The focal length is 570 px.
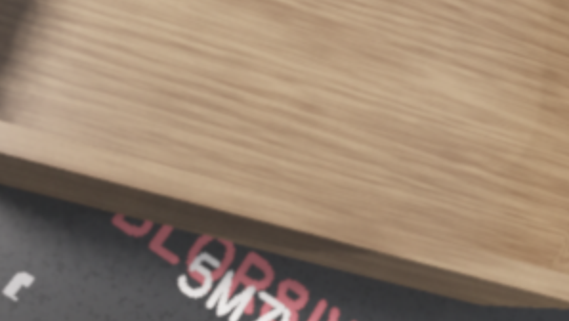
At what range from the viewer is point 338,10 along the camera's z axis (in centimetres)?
23.1

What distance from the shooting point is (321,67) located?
0.224m

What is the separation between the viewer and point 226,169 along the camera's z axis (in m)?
0.208

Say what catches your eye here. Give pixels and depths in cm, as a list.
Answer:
- bin [264,21]: 22.4 cm

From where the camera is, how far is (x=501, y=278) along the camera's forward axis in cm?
15.1

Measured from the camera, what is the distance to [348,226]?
0.146 meters

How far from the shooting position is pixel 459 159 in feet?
0.742

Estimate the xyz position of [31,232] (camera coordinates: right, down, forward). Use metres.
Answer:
(-0.084, 0.024, 0.194)

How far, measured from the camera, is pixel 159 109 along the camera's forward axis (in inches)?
8.20

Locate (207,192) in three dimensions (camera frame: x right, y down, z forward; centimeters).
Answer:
(-1.9, 0.8, 14.1)

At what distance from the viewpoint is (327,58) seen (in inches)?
8.87
